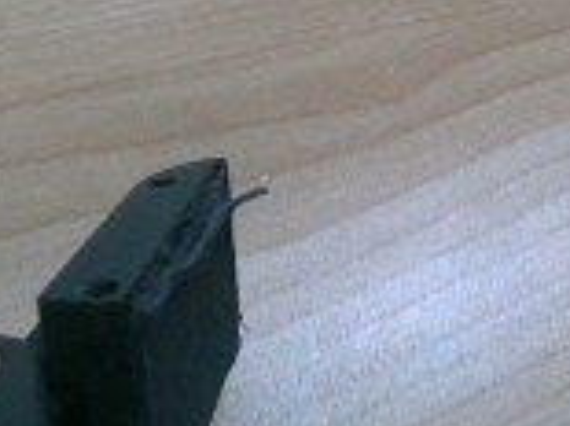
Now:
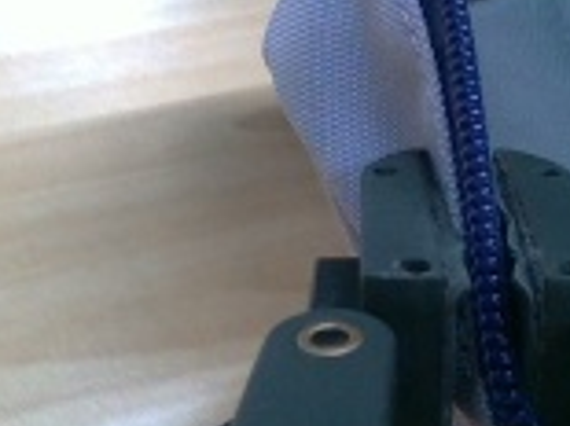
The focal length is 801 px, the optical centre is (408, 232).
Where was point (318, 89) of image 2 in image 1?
out of view
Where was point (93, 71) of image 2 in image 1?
out of view
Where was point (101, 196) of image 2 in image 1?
out of view
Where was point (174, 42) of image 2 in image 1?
out of view
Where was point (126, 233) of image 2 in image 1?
out of view
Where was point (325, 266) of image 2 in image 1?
on the gripper
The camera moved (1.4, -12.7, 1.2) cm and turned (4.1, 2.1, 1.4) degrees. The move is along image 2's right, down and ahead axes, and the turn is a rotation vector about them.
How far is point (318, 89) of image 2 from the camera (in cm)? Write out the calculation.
Same point in image 1: out of view, so can't triangulate
Depth by eye: about 12.8 cm
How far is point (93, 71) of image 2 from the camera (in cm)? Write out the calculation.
Same point in image 1: out of view, so can't triangulate
Depth by eye: about 24.7 cm
